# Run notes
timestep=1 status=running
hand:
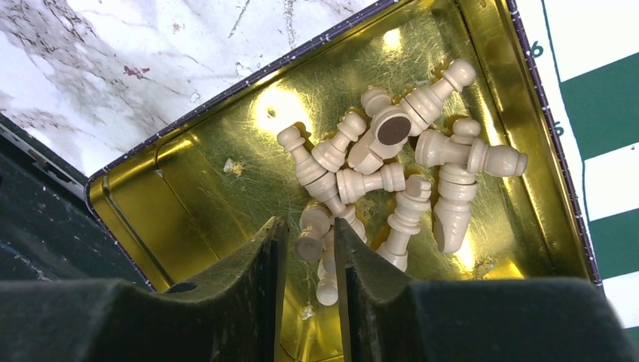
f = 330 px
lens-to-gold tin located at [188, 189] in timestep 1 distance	18.5cm
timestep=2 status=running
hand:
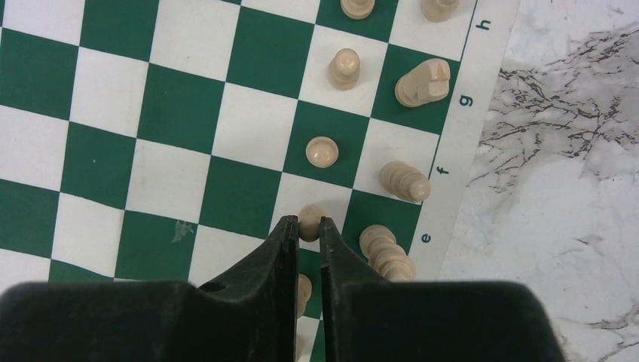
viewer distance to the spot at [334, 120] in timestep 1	16.0cm
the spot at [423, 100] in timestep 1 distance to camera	13.8cm
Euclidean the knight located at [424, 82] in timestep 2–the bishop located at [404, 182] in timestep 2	4.1cm
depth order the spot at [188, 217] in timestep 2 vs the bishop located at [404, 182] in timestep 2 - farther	the spot at [188, 217] in timestep 2
